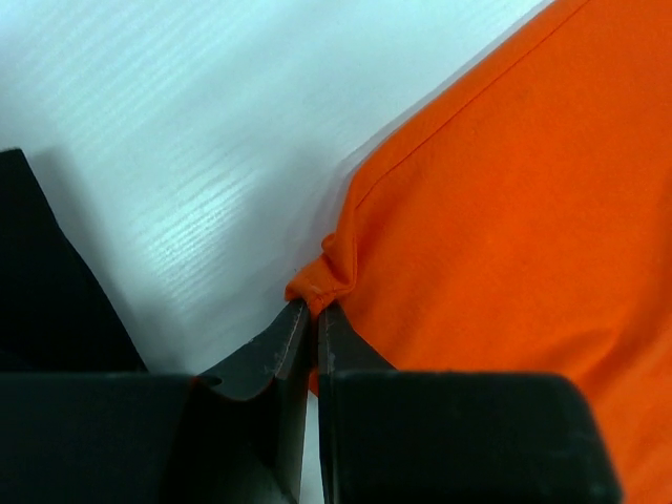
Is the camera closer to the surface at column 624, row 363 than to the surface at column 149, row 301? True or false?
=> False.
The surface at column 134, row 92: more than 30 centimeters from the lens or not? True or false?
=> False.
camera to the surface at column 90, row 148 distance pls
=> ~12.8 centimeters.
Say the depth of the surface at column 205, row 187.
=> ~13.4 centimeters.
